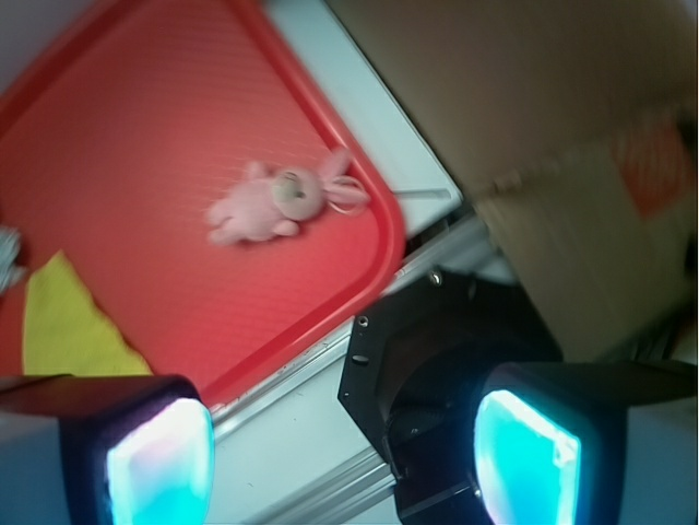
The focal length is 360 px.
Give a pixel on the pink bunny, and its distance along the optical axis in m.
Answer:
(280, 205), 0.238 m

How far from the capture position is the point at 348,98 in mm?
264

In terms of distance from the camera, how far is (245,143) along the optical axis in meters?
0.265

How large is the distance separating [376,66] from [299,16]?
69 mm

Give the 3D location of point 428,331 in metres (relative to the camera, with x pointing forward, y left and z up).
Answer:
(0.239, -0.064, -0.043)

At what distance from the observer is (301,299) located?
0.274 meters

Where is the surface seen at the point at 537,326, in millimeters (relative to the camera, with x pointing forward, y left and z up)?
(262, -153, -44)

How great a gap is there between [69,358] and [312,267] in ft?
0.719

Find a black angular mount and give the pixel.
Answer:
(421, 377)

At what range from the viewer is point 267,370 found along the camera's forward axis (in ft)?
0.901

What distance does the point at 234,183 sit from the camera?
0.268 metres

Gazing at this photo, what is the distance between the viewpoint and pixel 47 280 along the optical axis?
0.925ft

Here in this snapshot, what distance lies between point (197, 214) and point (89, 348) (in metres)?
0.145

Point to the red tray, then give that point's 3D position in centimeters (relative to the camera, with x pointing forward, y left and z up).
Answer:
[142,121], at (26.7, 14.5, 11.2)

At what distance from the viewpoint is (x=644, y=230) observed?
0.255 metres

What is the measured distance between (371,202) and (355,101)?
77 millimetres

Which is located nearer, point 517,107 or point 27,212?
point 517,107

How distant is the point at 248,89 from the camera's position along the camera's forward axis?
262 millimetres
